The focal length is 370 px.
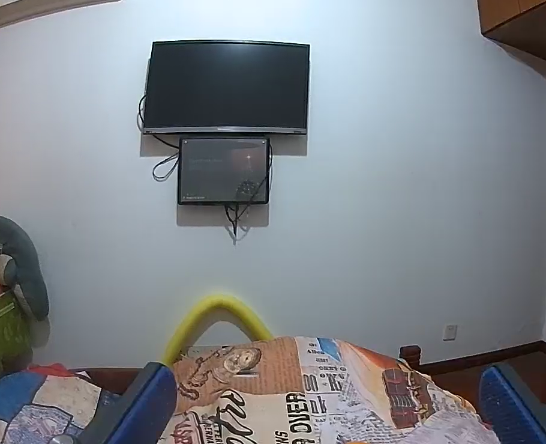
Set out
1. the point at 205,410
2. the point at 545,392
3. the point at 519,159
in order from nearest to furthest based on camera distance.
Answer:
the point at 205,410 → the point at 545,392 → the point at 519,159

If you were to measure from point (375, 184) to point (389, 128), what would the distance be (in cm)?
29.6

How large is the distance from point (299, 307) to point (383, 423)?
1.145 metres

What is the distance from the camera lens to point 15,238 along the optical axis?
1397 millimetres

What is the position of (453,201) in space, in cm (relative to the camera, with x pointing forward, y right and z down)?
(180.7, 95.9, -12.6)

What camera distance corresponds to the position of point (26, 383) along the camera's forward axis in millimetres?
874

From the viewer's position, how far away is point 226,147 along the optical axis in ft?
5.144

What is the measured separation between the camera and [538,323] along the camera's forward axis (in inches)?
77.59

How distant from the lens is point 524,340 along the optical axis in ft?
6.441

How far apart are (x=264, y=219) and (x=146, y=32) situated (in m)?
1.105

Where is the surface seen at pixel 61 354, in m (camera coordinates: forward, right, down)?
(1.583, -1.115, 0.631)

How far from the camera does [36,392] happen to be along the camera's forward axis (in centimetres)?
85.4

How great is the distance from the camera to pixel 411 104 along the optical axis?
5.724ft

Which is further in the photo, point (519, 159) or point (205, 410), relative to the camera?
point (519, 159)

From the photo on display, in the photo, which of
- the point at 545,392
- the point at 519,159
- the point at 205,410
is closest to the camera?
the point at 205,410

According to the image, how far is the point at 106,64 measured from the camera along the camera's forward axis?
1550 mm

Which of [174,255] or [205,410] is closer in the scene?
[205,410]

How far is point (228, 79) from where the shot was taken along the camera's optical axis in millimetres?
1554

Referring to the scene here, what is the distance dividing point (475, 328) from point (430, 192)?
88.2 cm

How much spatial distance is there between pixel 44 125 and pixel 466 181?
7.258 feet

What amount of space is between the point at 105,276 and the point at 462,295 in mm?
1889

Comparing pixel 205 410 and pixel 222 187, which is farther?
pixel 222 187

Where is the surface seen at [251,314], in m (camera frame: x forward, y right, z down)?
(1.679, -0.104, 0.425)
